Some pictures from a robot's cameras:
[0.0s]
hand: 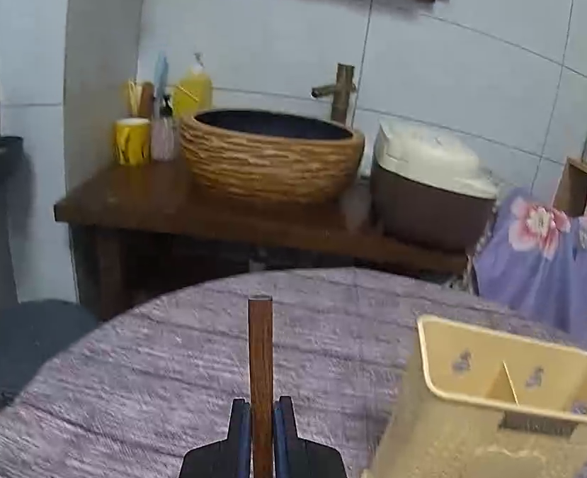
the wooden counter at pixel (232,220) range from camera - 752 millimetres
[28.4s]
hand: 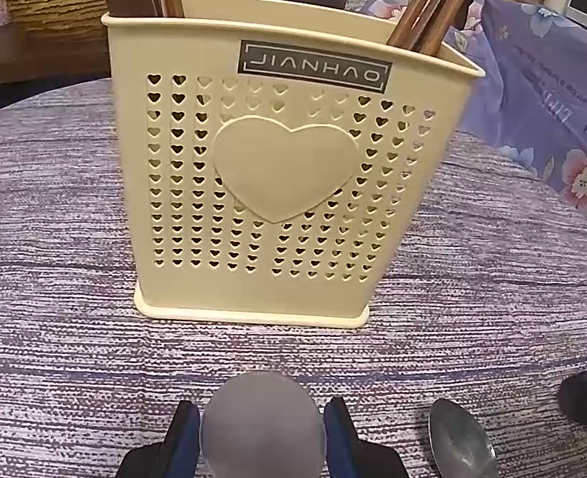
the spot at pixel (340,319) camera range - 240 millimetres
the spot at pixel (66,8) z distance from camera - 563 millimetres
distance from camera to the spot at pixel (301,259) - 208 millimetres
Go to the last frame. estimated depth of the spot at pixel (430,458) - 185 millimetres
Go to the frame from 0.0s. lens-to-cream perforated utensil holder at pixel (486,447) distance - 208 millimetres
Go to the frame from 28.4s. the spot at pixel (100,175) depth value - 314 millimetres
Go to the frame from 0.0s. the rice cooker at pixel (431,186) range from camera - 694 millimetres
